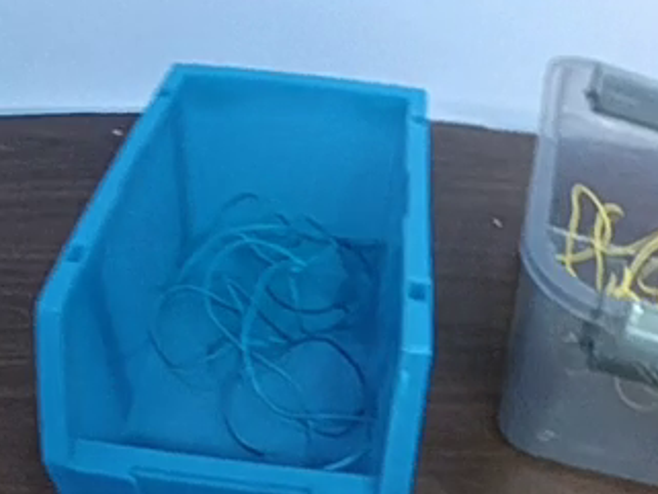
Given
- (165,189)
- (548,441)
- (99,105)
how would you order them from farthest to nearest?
(99,105)
(165,189)
(548,441)

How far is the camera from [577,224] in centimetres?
46.2

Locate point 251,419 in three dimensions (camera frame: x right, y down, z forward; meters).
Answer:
(-0.041, 0.088, 0.349)

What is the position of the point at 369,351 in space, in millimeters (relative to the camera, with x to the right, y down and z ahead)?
(23, 58, 378)

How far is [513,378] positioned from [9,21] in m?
0.507

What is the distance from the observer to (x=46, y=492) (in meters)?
0.308

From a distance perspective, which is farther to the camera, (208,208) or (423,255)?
(208,208)

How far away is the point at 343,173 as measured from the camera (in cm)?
42.5

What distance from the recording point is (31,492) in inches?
12.08

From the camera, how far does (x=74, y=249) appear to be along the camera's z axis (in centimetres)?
27.9

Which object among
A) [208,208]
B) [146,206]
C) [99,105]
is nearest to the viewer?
[146,206]

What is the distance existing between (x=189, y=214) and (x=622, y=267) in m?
0.296

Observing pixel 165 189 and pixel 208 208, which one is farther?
pixel 208 208

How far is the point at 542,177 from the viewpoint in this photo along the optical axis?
0.998ft

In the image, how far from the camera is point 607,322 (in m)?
0.240

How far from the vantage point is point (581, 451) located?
32.1 centimetres

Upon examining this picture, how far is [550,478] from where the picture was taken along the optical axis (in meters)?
0.333

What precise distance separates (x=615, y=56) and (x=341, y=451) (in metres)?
0.457

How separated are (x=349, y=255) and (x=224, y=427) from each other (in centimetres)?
14.8

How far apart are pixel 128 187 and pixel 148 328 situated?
87 millimetres

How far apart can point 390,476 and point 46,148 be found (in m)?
0.413

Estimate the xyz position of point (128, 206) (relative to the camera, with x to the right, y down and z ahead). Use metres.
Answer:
(-0.096, -0.021, 0.323)

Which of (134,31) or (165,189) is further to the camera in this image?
(134,31)
